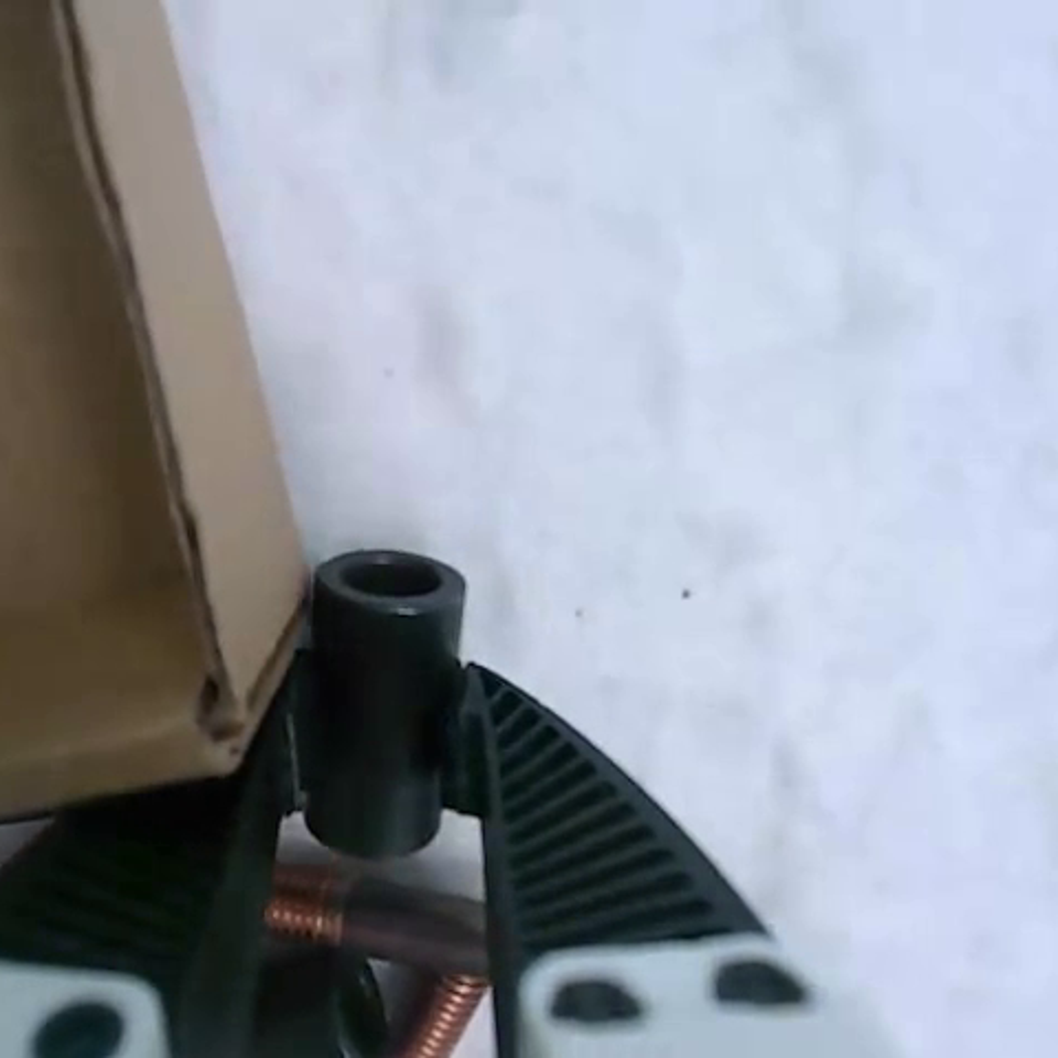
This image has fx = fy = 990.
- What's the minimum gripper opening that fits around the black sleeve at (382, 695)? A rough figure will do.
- 2 centimetres.
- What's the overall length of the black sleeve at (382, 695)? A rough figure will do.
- 4 centimetres.
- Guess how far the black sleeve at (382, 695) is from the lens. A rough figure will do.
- 11 centimetres.
